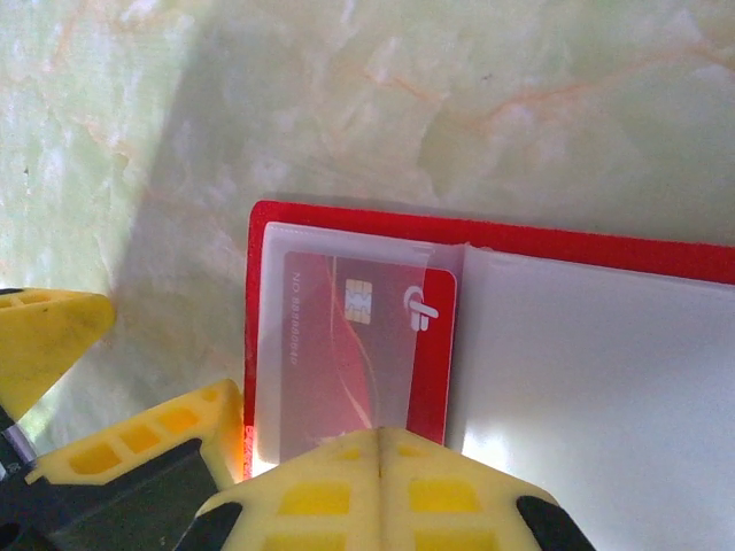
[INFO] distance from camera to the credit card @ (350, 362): 12.3 centimeters.
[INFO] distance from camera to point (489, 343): 10.4 centimeters.
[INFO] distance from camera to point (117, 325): 21.3 centimeters.
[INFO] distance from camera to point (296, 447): 13.8 centimeters.
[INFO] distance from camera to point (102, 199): 21.2 centimeters.
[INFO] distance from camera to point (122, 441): 12.1 centimeters.
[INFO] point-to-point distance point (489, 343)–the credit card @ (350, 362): 3.9 centimeters.
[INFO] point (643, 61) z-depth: 8.6 centimeters.
